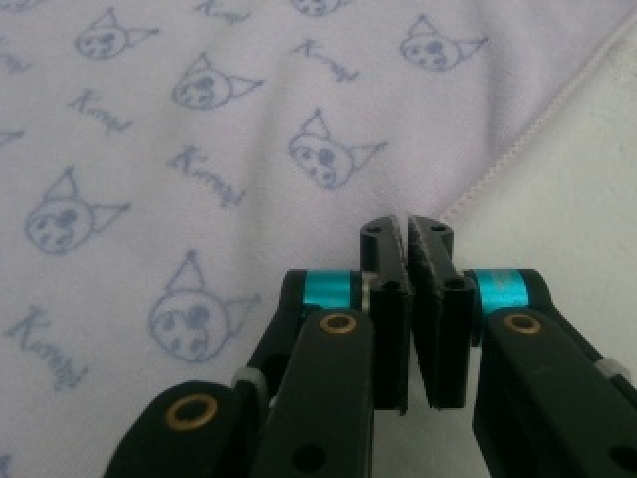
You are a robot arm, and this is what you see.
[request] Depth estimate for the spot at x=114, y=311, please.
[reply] 12.4 cm
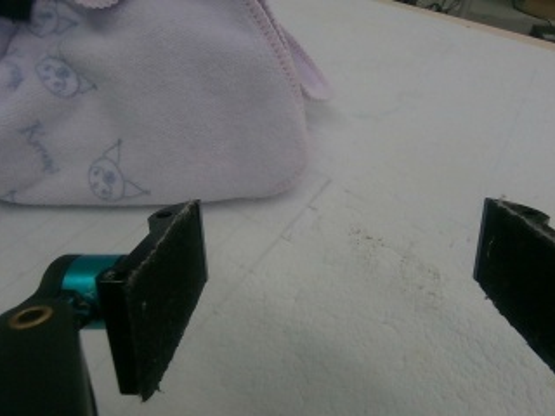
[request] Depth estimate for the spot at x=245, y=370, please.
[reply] 14.0 cm
